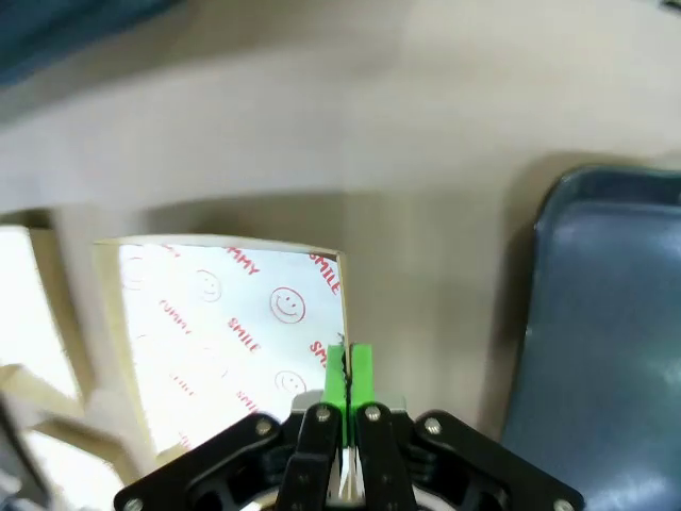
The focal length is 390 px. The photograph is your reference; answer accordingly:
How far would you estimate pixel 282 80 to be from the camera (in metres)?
0.168

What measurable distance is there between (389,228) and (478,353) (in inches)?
3.39

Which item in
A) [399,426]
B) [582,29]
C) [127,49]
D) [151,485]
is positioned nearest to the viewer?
[151,485]

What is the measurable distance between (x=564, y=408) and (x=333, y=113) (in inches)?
8.51

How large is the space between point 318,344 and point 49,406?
0.302 m

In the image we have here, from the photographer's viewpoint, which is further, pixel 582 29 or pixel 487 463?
pixel 582 29

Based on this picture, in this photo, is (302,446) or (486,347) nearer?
(302,446)

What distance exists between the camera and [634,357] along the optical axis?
0.188 metres

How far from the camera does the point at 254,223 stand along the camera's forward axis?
19.1 cm

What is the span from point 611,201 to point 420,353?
0.428 ft

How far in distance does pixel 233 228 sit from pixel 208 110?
0.205 feet

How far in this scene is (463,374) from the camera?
0.677ft

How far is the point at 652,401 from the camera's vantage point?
0.196 m

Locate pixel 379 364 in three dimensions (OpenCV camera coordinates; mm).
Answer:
(19, 56, 210)

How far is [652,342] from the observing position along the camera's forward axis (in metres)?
0.184

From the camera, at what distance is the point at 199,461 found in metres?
0.079

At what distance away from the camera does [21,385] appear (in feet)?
0.875

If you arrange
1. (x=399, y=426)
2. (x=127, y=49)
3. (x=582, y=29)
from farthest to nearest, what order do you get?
(x=127, y=49) → (x=582, y=29) → (x=399, y=426)

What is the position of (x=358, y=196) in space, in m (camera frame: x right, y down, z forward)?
(0.006, -0.032, 0.182)

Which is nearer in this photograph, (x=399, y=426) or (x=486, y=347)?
(x=399, y=426)

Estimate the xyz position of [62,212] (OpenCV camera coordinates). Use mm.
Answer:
(-185, -34, 203)

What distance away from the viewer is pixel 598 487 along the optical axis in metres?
0.223
